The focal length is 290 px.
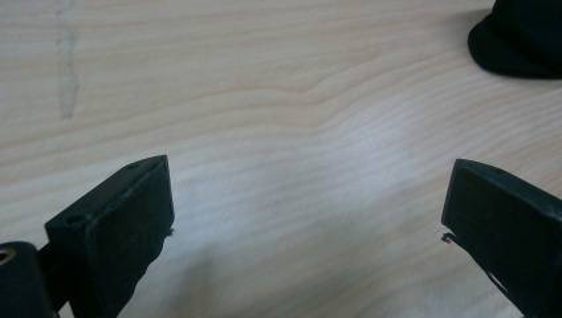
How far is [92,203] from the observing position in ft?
0.207

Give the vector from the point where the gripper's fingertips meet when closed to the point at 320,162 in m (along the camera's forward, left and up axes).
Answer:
(0.026, -0.009, 0.006)

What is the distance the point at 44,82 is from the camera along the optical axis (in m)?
0.153

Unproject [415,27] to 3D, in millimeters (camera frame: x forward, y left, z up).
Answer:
(209, -98, 97)

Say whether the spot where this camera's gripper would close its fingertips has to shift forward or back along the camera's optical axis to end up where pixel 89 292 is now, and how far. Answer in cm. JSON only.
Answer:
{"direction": "back", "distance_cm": 5.5}

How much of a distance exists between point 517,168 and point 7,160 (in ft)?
0.800

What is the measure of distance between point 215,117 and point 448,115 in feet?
0.427

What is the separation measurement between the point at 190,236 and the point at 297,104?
0.288 feet

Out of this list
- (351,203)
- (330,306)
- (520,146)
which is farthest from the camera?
(520,146)

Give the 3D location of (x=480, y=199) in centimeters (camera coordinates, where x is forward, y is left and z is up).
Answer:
(7.9, -5.5, -1.1)

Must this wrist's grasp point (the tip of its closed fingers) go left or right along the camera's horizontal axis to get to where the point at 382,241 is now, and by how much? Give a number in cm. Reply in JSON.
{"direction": "right", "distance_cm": 3.3}

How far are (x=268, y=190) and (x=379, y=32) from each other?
147mm

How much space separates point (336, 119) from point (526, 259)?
102 millimetres

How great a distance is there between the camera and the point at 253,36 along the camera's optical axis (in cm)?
18.8

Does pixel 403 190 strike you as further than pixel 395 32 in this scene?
No

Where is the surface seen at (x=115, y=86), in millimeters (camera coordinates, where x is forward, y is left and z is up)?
(155, 90, 39)

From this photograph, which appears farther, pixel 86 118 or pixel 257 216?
pixel 86 118

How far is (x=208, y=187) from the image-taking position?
0.128 metres

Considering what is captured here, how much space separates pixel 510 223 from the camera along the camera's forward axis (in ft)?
0.232

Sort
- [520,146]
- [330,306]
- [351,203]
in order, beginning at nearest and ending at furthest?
1. [330,306]
2. [351,203]
3. [520,146]

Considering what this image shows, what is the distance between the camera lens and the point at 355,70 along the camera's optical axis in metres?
0.177

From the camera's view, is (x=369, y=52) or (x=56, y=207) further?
(x=369, y=52)

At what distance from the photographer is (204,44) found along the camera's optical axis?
180 millimetres

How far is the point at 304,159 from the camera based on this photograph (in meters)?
0.139

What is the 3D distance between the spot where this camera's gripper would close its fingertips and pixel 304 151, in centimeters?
3.0

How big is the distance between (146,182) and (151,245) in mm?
18

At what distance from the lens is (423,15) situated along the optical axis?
0.219 meters
